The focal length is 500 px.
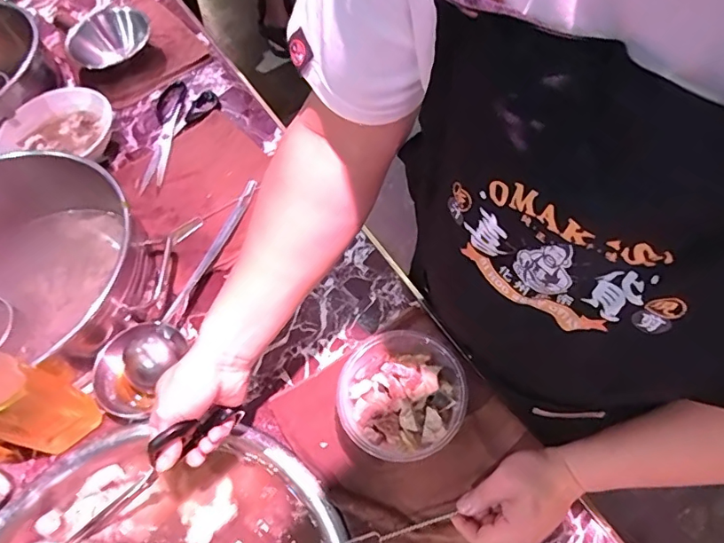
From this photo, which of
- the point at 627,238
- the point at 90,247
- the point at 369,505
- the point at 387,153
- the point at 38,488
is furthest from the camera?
the point at 90,247

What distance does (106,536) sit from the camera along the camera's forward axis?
1.881ft

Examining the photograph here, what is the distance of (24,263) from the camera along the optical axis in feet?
2.648

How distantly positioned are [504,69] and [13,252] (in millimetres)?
816

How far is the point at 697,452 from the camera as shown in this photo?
41.2cm

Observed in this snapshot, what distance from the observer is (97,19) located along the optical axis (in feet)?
3.127

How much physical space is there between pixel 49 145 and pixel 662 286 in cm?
87.6

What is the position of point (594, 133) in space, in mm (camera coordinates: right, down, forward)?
(114, -67, 239)

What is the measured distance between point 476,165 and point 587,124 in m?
0.079

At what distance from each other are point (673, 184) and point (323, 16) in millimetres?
255

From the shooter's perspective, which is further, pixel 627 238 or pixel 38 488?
pixel 38 488

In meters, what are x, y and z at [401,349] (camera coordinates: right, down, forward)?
(0.047, 0.092, 0.590)

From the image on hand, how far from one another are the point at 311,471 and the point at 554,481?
10.23 inches

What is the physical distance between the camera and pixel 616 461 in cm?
44.9

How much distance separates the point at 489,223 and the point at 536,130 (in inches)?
3.12

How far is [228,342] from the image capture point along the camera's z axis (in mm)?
477

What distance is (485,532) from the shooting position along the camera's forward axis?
1.544 feet

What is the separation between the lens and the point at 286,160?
436 millimetres

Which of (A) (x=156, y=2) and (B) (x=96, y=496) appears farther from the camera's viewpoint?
(A) (x=156, y=2)

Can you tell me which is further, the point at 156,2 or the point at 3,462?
the point at 156,2

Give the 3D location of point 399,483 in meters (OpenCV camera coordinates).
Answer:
(0.042, 0.233, 0.551)

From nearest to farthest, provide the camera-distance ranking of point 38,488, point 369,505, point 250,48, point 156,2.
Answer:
point 369,505, point 38,488, point 156,2, point 250,48

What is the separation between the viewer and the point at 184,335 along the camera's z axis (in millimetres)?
671
